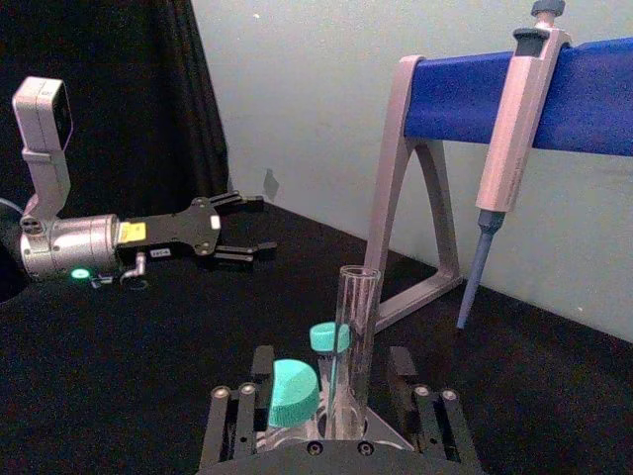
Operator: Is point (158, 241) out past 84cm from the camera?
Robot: no
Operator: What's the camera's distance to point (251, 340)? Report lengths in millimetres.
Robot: 426mm
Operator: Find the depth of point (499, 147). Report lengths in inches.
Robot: 10.2in
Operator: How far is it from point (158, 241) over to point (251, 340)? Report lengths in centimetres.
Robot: 14.6cm
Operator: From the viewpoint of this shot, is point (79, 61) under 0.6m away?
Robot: no
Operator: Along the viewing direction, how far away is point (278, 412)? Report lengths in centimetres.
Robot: 18.2cm
